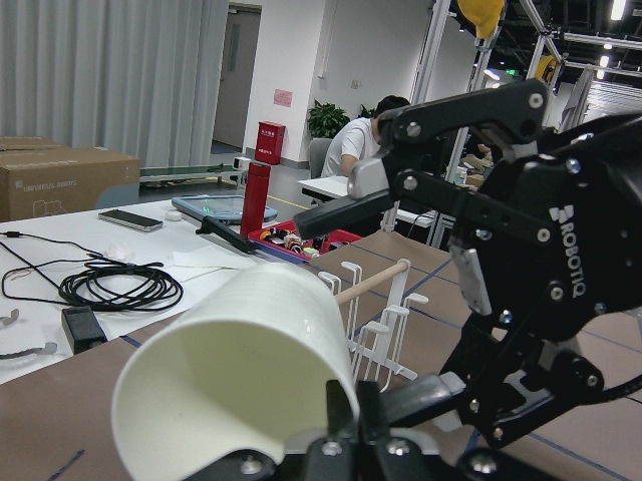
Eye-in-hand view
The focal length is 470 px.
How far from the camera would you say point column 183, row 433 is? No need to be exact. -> I'd say 16 cm.
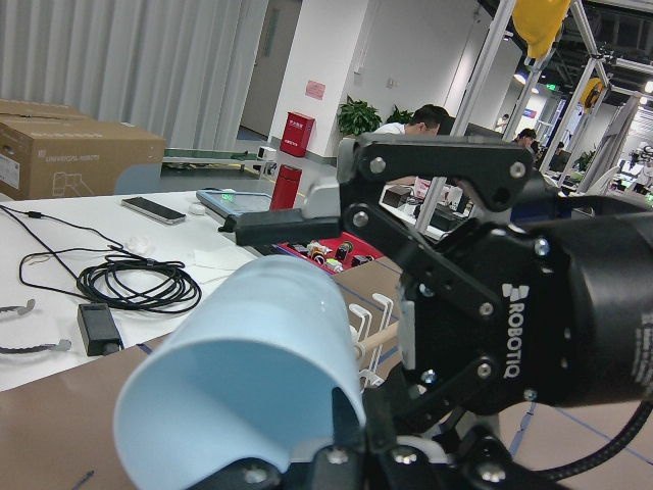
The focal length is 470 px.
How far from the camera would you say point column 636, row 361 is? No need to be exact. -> I'd say 16 cm.
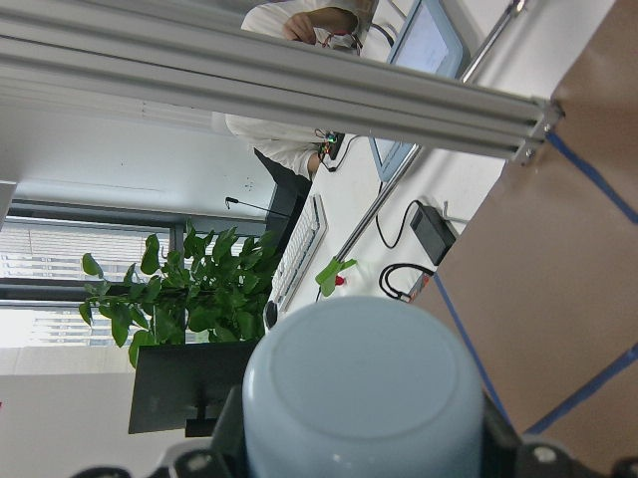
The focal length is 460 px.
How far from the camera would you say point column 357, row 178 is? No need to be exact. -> I'd say 108 cm.
